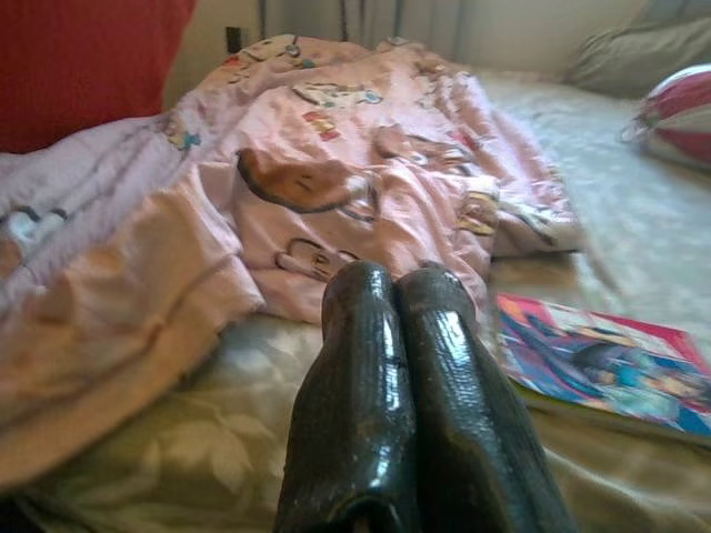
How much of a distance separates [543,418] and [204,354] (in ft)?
0.916

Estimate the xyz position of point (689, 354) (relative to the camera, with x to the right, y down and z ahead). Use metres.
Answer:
(0.334, 0.090, 0.443)

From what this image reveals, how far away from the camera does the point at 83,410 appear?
1.082ft

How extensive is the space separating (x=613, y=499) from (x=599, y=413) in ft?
0.208

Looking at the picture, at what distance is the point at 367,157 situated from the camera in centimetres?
72.7

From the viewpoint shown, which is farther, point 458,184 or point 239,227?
point 458,184

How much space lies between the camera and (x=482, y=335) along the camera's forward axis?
427 millimetres

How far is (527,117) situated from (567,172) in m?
0.324

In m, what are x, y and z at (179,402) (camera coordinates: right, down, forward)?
(-0.142, 0.109, 0.352)

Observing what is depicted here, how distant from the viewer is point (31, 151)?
0.533m

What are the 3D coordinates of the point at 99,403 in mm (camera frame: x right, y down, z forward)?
(-195, 105, 333)

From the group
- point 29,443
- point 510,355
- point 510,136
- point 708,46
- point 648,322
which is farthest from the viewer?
point 708,46

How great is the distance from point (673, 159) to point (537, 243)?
613mm

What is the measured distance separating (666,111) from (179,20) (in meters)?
0.932

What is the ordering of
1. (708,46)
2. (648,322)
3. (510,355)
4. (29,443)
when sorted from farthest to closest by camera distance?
1. (708,46)
2. (648,322)
3. (510,355)
4. (29,443)

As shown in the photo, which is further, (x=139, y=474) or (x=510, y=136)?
(x=510, y=136)

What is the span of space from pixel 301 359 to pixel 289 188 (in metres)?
0.180

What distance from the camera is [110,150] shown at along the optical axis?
569 millimetres

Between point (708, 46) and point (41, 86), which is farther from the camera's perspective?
point (708, 46)

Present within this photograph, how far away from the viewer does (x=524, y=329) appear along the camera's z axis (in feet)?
1.455

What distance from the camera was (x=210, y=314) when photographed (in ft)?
1.144

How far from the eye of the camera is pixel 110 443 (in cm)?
33.8

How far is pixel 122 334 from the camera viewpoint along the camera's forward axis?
0.341 meters
